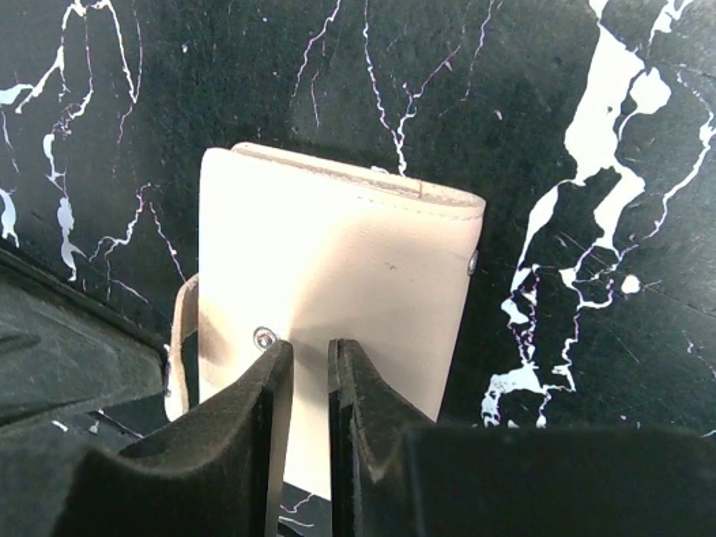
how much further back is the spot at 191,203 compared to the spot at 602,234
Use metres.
Approx. 0.045 meters.
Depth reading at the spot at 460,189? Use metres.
Approx. 0.137 meters.
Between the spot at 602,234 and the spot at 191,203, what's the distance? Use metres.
Approx. 0.121 meters.
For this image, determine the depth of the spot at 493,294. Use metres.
Approx. 0.143 meters.
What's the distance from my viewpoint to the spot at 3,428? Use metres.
Approx. 0.131 meters.
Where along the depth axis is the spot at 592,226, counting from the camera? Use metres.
Approx. 0.128 meters.
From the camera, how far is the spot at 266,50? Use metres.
Approx. 0.145 meters.
